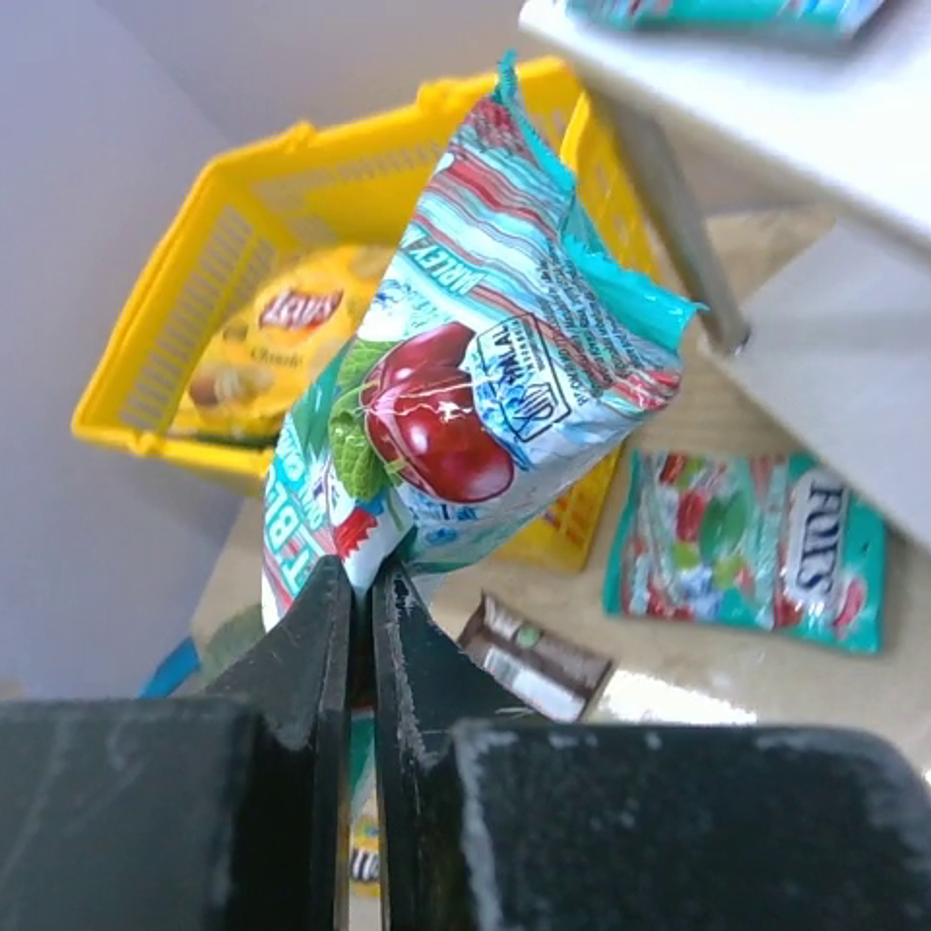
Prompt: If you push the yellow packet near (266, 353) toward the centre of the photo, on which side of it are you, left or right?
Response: left

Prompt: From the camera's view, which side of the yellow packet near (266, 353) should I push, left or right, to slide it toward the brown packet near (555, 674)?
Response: left

